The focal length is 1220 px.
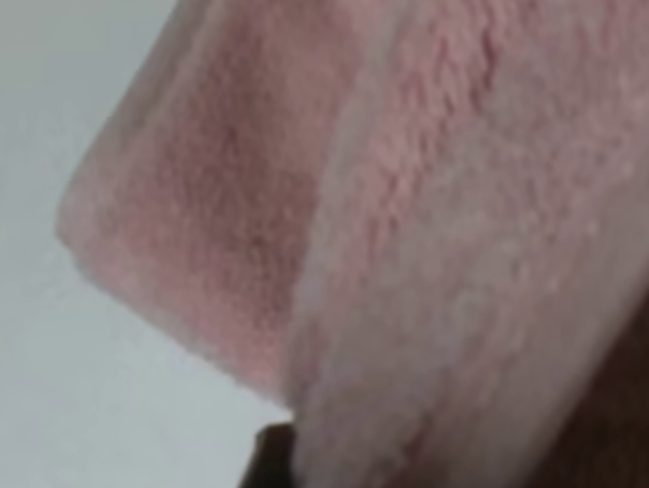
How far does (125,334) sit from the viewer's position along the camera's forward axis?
20.4 cm

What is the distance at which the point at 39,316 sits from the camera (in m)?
0.208

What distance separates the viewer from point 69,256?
0.205 m

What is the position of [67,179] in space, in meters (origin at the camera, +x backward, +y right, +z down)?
(-0.204, -0.043, -0.011)

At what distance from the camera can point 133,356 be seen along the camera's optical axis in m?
0.204

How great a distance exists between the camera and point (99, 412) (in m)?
0.207

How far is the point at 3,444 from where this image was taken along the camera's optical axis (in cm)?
21.2

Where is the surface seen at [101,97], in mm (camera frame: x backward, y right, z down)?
(-201, -37, -24)

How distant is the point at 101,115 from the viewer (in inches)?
7.94

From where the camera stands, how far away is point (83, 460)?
8.20 inches

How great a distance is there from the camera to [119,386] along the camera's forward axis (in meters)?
0.205
